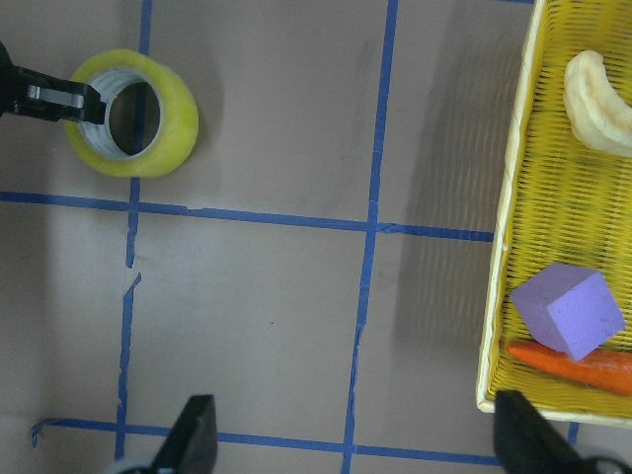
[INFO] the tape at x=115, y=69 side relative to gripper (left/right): Left.
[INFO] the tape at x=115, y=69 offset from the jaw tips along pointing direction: 276 millimeters.
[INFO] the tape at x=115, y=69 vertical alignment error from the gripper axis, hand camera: Up by 180 millimeters.
